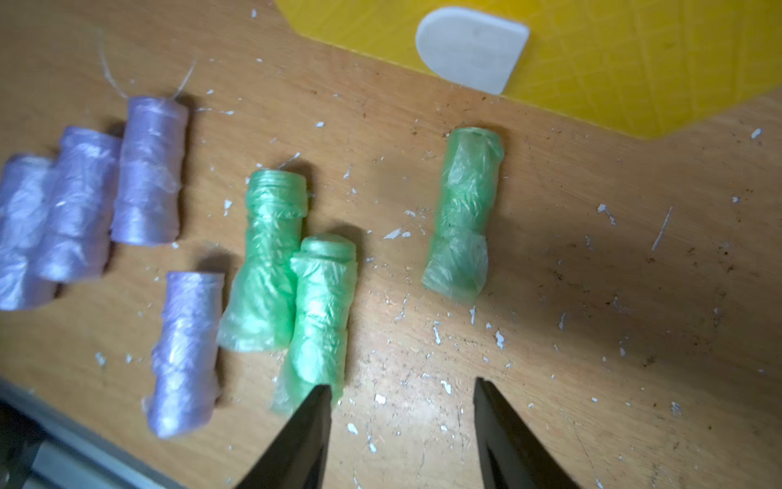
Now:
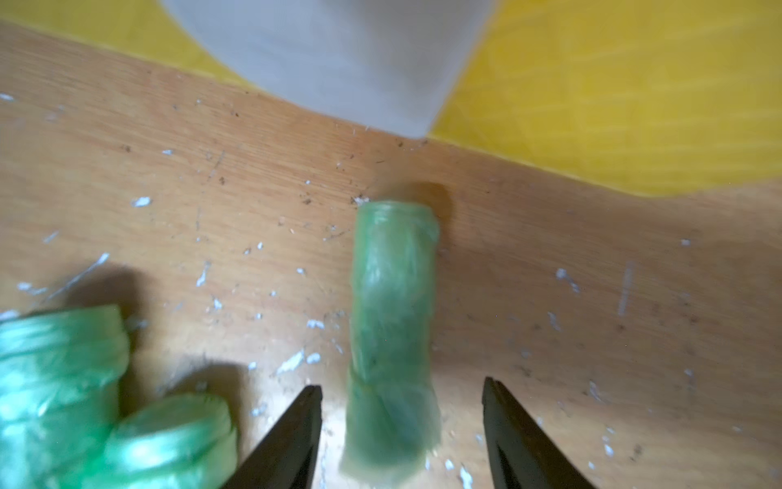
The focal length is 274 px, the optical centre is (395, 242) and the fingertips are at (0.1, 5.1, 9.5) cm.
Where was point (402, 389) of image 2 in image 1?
[466, 244]
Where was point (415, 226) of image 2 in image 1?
[487, 144]
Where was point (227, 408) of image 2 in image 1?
[355, 247]
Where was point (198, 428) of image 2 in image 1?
[343, 246]
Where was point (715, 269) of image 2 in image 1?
[765, 227]
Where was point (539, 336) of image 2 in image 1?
[574, 252]
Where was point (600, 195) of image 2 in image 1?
[650, 150]
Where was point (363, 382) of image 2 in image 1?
[442, 238]
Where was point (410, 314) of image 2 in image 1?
[477, 198]
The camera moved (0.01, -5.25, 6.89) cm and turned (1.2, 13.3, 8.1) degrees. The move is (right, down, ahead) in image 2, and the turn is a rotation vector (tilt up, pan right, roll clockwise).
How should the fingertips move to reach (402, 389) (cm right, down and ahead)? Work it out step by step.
In image 1: (466, 244)
Lens distortion: small
Without the rotation = (466, 244) rotated by (-1.2, -13.3, -8.1) degrees = (401, 244)
Parallax in y = 244 - 389 = -145 px
Pixels from centre = 244 - 242 = 2 px
Depth = (focal length * move down - pixels from centre * move ahead) / parallax = (274 * (-5.25) - 2 * 6.89) / (-145) = (-1438.5 - 13.78) / (-145) = -1452.28 / (-145) = 10.0 cm
Right of the camera: about 0.2 cm
Down from the camera: about 5.0 cm
Offset = (right, down, depth) - fingertips = (0.2, 5.0, 10.0) - (0.1, 5.1, 9.5) = (0.1, -0.1, 0.5) cm
Would the fingertips close on that exact spot? yes
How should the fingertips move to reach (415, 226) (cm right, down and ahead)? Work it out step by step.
In image 1: (487, 144)
Lens distortion: small, but non-square pixels can throw off triangulation
Depth by eye: about 11.2 cm
Right of the camera = (x - centre x) * depth / focal length = (415 - 395) * 11.2 / 274 = 0.8 cm
Down from the camera = (y - centre y) * depth / focal length = (226 - 242) * 11.2 / 274 = -0.7 cm
Offset = (right, down, depth) - fingertips = (0.8, -0.7, 11.2) - (0.1, 5.1, 9.5) = (0.7, -5.8, 1.7) cm
Would the fingertips close on that exact spot? no
